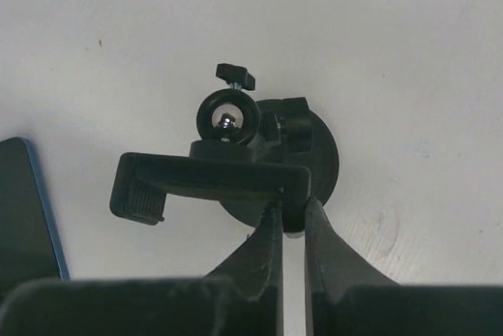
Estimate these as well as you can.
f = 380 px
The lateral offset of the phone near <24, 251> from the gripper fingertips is 23 cm left.
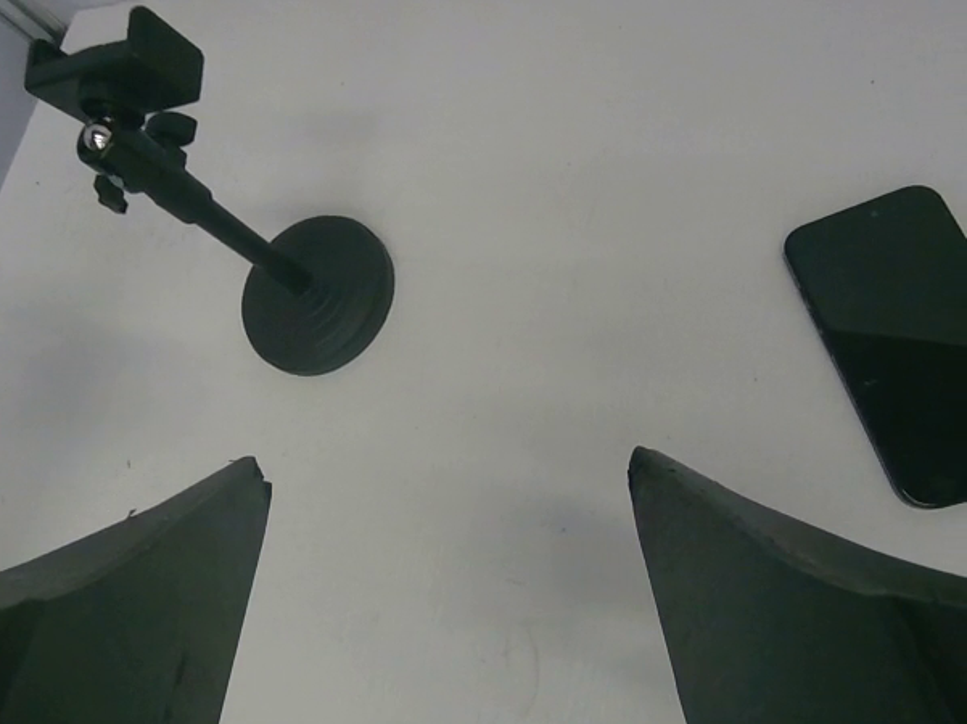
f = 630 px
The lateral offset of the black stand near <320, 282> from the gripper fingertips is 9 cm left.
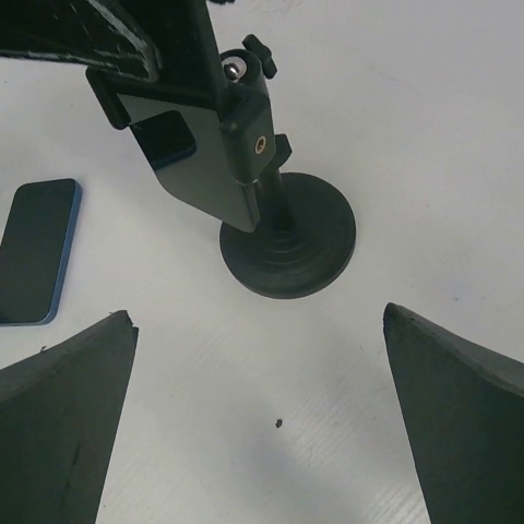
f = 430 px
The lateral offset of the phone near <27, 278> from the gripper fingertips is 21 cm left.
